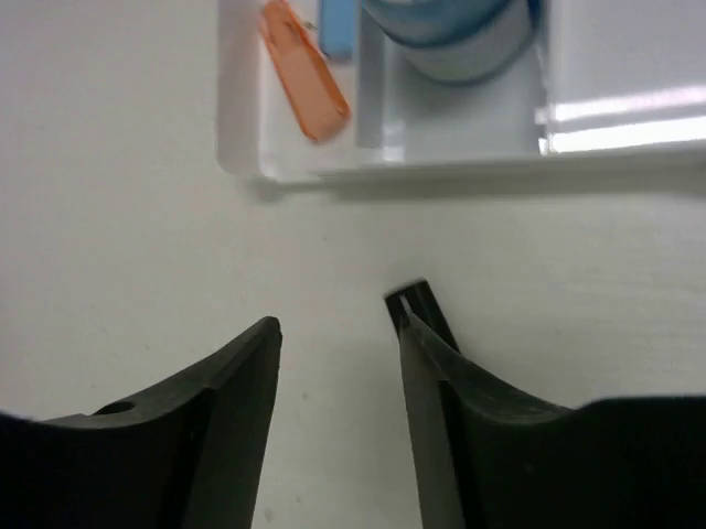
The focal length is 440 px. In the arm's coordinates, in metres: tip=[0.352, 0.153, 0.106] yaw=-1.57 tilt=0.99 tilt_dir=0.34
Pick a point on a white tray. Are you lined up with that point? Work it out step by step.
White tray: at (413, 126)
Going straight down, the gripper lands at: (411, 311)
Offset right in the image ≈ 0.003 m
Offset up in the image ≈ 0.090 m
Image right, in the arm's axes = (cos(yaw), sin(yaw)) = (cos(-1.57), sin(-1.57)) = (0.001, -1.000)
Image up, in the arm's axes = (-sin(yaw), cos(yaw)) = (1.000, 0.001)
Move = offset right · image right + offset up · image up = 0.003 · (0.001, -1.000) + 0.090 · (1.000, 0.001) = (0.090, -0.003) m
New position = tip + move = (0.352, 0.153) + (0.090, -0.003) = (0.442, 0.150) m
Length of the move = √(0.090² + (-0.003)²) = 0.090 m
Lined up (within 0.02 m)? 0.090 ≥ 0.02, so no
